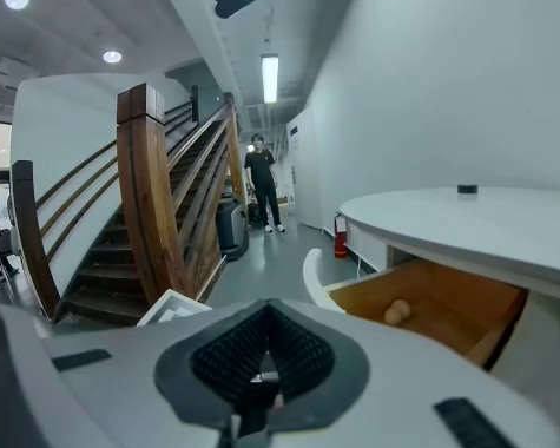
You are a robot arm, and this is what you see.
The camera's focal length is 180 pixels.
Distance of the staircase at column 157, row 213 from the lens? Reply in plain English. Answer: The distance between the lens and the staircase at column 157, row 213 is 60.2cm.
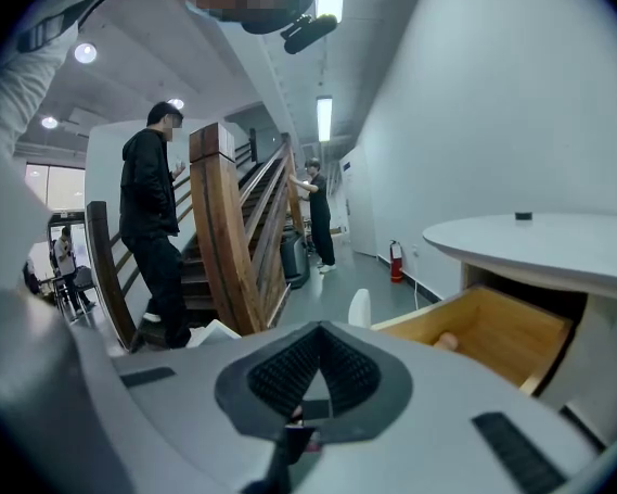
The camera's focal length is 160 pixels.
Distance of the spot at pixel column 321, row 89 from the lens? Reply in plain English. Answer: The distance between the lens and the spot at pixel column 321, row 89 is 164.1cm.
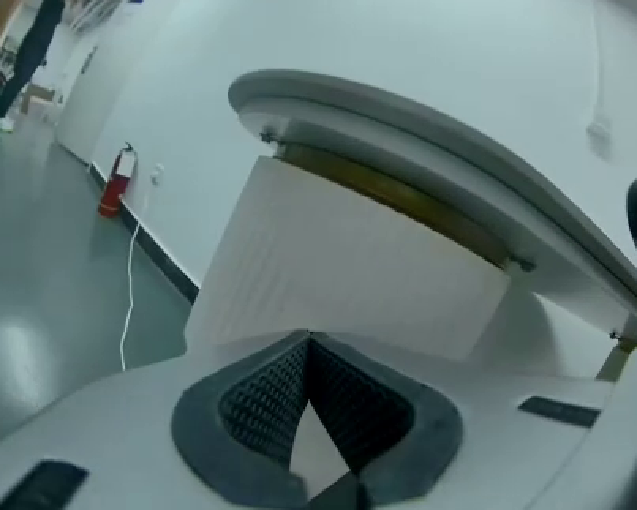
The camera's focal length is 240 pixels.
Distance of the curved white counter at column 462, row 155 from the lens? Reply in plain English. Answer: The distance between the lens and the curved white counter at column 462, row 155 is 12.4cm.
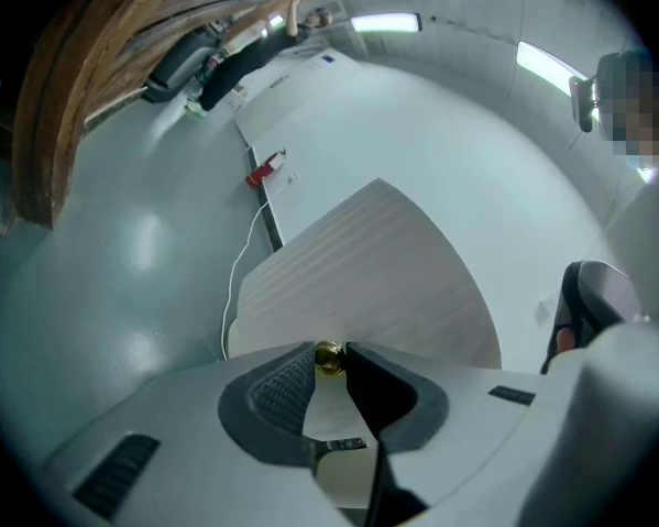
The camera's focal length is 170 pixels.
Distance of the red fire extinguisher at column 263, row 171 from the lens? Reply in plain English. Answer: The distance between the lens and the red fire extinguisher at column 263, row 171 is 134.1cm.
